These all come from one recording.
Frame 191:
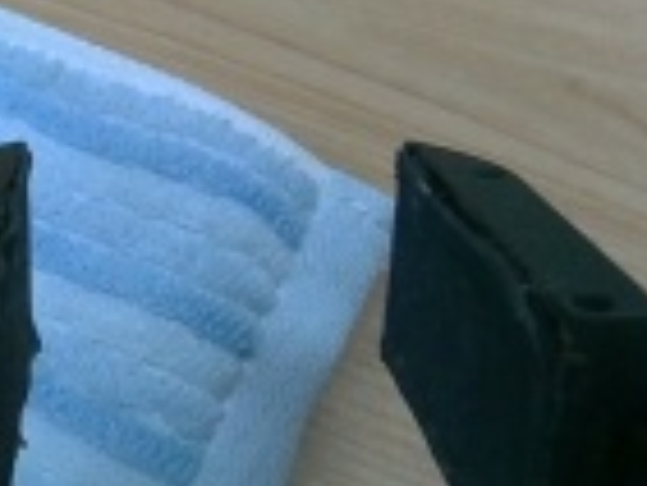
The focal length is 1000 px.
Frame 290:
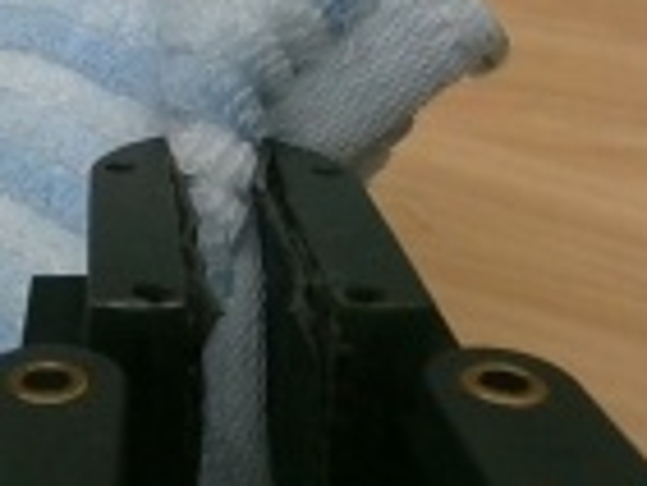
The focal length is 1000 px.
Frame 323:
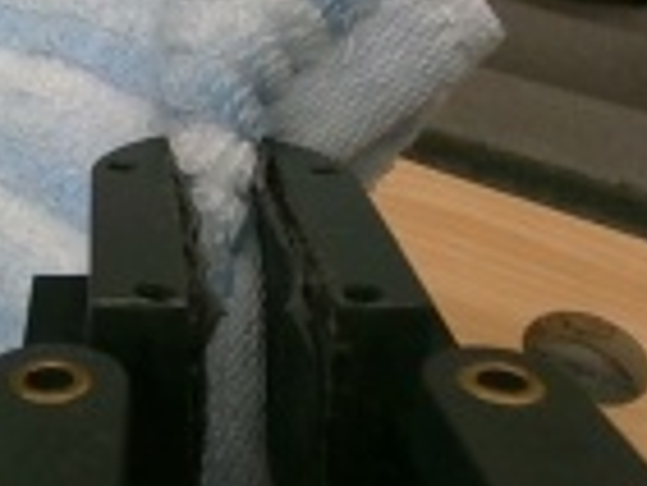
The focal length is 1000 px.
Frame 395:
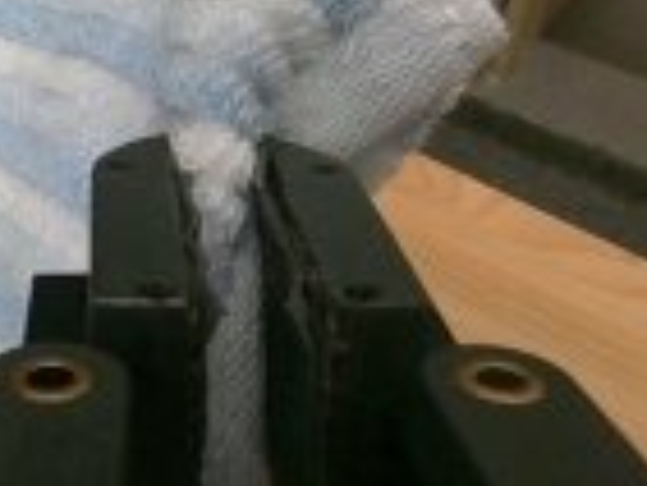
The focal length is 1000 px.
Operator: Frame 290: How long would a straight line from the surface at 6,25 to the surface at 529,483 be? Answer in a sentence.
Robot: The vector from the surface at 6,25 to the surface at 529,483 has a length of 12.3 cm.
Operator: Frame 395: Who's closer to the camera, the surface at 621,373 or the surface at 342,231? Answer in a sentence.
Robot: Between the surface at 621,373 and the surface at 342,231, the one that comes first in depth is the surface at 342,231.
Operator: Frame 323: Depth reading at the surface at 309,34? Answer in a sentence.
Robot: The distance from the camera to the surface at 309,34 is 12.8 cm.
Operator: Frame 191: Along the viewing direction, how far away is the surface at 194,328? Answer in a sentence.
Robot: As far as I can tell, the surface at 194,328 is 13.0 cm from the camera.
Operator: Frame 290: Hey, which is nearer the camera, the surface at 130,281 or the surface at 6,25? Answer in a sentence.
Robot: Comparing the surface at 130,281 and the surface at 6,25, the smaller distance from the camera belongs to the surface at 130,281.
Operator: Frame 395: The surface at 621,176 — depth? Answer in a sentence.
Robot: From where the picture was taken, the surface at 621,176 is about 141.2 cm away.
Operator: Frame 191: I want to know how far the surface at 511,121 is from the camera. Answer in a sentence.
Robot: The surface at 511,121 appears at a camera distance of 18.0 cm.
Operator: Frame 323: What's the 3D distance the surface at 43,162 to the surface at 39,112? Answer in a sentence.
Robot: The vector from the surface at 43,162 to the surface at 39,112 has a length of 1.2 cm.
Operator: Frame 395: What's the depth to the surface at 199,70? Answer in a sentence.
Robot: Along the camera's viewing axis, the surface at 199,70 is 12.3 cm out.
